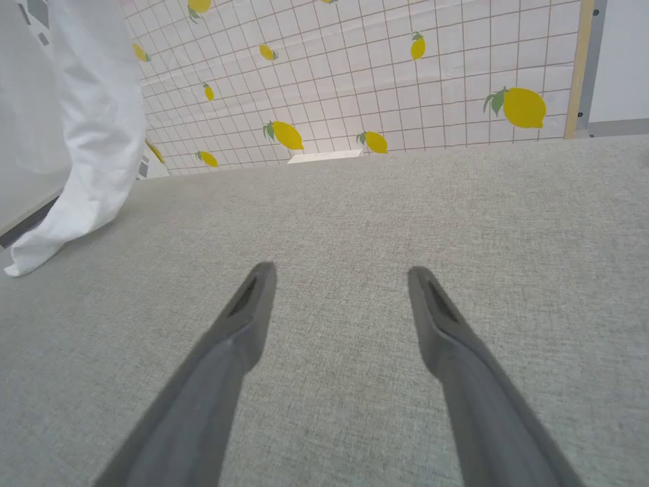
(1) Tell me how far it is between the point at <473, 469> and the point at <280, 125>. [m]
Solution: 0.958
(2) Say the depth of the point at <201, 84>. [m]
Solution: 0.941
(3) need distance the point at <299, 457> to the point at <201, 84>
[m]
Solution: 1.030
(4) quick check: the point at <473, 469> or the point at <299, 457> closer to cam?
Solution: point at <473, 469>
